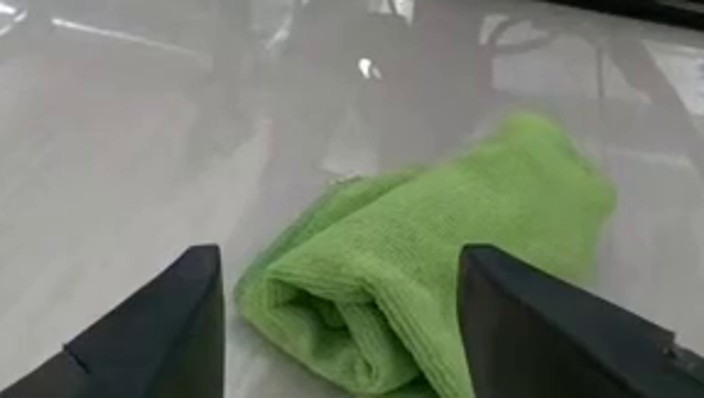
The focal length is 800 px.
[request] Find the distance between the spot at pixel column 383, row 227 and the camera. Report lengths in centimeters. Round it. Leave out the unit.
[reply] 28
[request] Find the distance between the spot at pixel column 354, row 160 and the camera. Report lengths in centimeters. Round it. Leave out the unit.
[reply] 42
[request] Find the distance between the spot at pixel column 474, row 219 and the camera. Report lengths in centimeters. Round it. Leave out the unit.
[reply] 30
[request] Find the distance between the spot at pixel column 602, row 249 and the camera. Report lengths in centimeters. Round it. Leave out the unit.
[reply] 39
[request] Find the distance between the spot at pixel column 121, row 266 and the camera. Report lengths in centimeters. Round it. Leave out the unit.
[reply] 32
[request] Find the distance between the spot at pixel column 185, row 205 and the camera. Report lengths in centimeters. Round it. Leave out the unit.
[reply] 36
